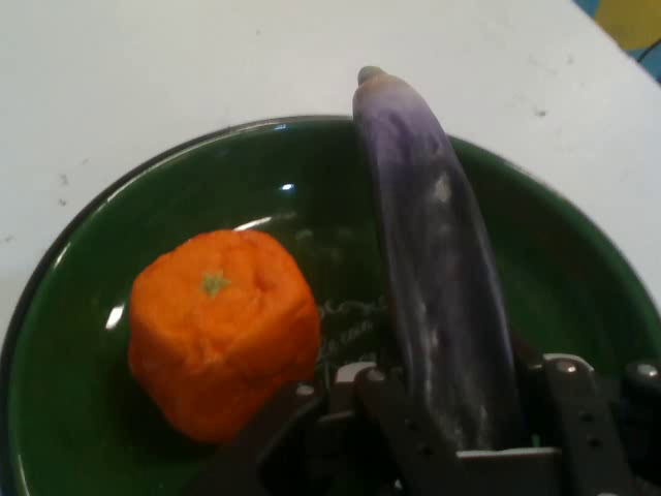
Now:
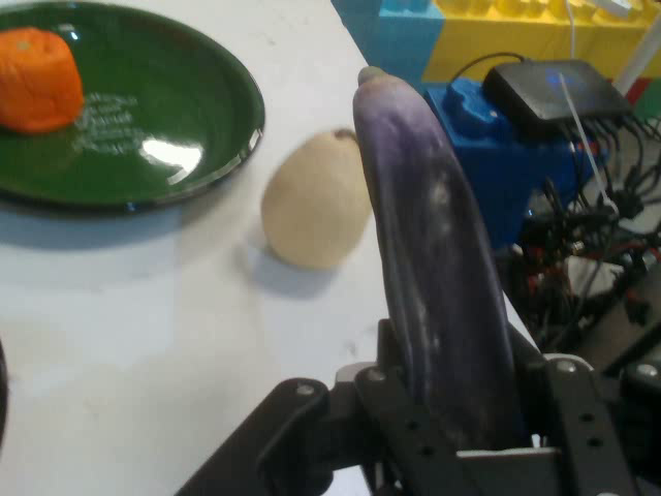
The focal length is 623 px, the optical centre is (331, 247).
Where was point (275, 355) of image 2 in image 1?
out of view
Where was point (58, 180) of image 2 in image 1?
out of view
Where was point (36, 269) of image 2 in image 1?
out of view
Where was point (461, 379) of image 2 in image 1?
moved
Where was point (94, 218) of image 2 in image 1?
out of view
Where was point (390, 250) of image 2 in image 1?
moved
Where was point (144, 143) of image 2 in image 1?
hidden
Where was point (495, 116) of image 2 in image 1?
out of view
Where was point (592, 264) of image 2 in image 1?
out of view
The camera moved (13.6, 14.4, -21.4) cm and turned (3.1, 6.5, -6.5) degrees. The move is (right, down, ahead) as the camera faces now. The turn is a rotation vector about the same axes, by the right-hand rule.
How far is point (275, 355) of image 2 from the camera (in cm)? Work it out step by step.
In image 1: out of view, so can't triangulate
Depth by eye: about 35.4 cm
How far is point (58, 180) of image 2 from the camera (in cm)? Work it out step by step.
In image 1: out of view, so can't triangulate
Depth by eye: about 39.9 cm
